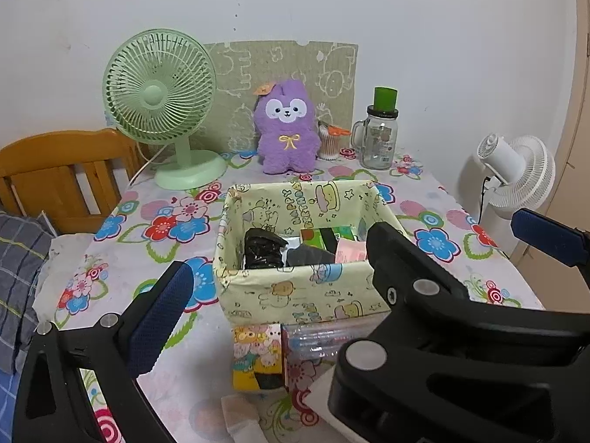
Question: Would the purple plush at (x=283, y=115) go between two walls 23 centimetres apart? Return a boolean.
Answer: true

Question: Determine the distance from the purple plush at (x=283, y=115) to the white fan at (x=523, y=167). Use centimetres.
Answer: 72.3 centimetres

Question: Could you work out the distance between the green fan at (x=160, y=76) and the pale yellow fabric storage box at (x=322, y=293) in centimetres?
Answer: 39.7 centimetres

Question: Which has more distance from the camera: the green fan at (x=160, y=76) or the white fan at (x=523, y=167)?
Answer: the white fan

